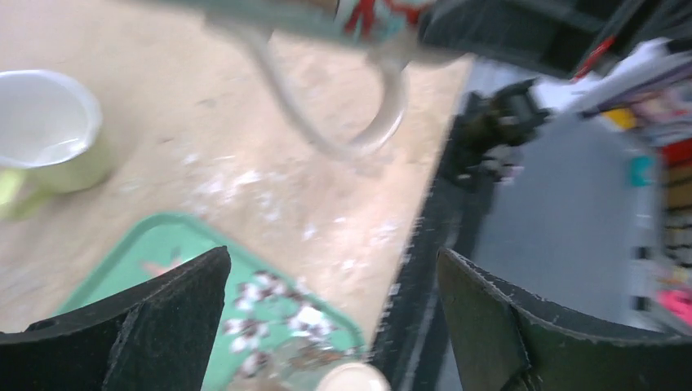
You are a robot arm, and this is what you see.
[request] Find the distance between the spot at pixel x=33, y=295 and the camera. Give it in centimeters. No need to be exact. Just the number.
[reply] 33
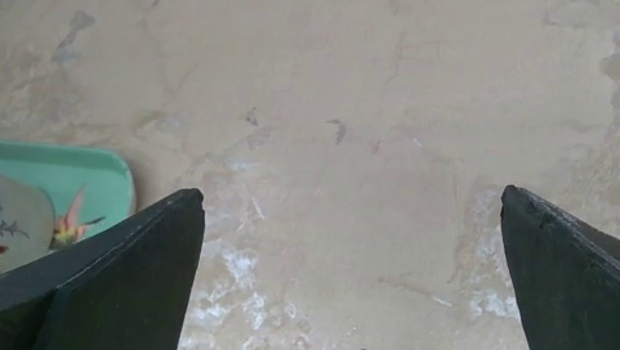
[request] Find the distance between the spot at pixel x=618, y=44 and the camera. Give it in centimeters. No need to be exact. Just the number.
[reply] 33
